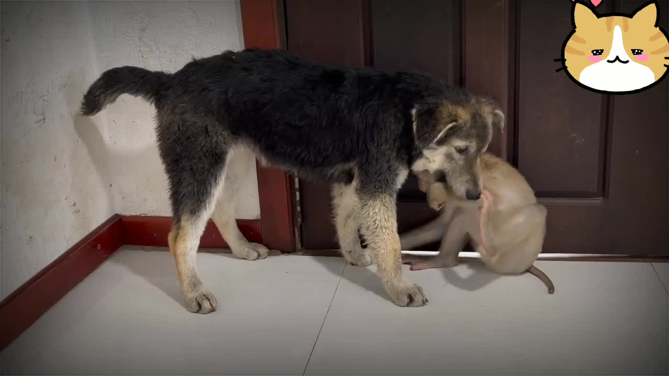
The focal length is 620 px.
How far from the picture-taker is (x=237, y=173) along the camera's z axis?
125 inches

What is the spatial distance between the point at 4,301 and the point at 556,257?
8.23 feet

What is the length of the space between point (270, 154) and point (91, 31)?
1187 millimetres

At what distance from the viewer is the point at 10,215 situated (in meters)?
2.58

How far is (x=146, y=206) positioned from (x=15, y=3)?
3.92ft

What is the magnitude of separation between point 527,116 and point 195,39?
1.63 meters

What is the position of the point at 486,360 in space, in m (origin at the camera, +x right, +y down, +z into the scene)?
(0.56, 0.64, 2.30)

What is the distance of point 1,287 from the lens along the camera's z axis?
253 cm

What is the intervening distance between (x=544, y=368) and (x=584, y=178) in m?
1.11

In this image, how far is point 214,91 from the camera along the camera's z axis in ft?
8.56

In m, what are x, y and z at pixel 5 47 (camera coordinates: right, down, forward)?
(-1.36, -0.58, 2.56)

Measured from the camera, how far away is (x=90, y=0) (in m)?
3.06

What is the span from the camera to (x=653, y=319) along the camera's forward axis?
8.18ft

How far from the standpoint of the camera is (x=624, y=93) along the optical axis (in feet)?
9.25

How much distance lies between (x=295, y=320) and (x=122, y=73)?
51.4 inches

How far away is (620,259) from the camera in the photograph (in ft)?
9.93

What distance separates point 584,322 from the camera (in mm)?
2504

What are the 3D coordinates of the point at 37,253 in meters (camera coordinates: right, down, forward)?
(-1.32, 0.29, 2.76)
